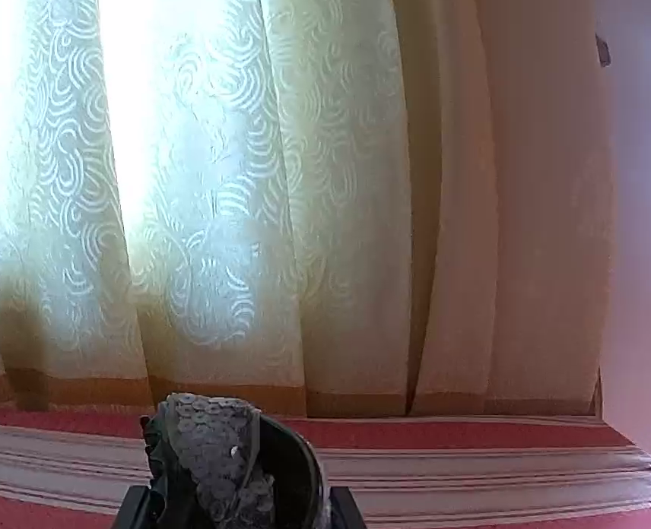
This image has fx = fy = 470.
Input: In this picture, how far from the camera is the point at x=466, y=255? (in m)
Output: 0.431 m
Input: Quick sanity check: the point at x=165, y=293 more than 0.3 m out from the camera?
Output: Yes
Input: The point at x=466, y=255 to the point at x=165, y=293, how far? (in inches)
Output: 11.2 in
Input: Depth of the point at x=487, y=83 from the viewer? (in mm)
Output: 415 mm
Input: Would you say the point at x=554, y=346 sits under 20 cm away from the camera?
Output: No
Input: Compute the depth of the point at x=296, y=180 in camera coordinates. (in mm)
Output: 438 mm
